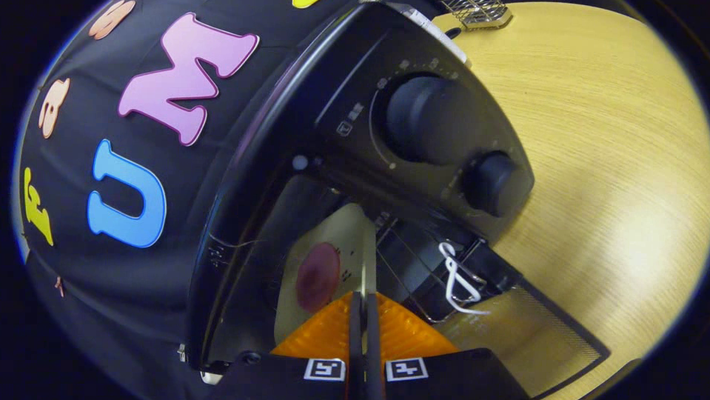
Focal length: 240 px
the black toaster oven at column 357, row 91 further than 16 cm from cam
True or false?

False

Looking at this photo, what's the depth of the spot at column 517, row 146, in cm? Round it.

It's roughly 12 cm from the lens.

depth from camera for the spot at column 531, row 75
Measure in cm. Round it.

It's roughly 19 cm from the lens.

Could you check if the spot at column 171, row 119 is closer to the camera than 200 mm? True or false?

False

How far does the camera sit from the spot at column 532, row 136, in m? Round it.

It's roughly 0.18 m from the lens.

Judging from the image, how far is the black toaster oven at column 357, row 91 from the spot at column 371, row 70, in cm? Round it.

1 cm

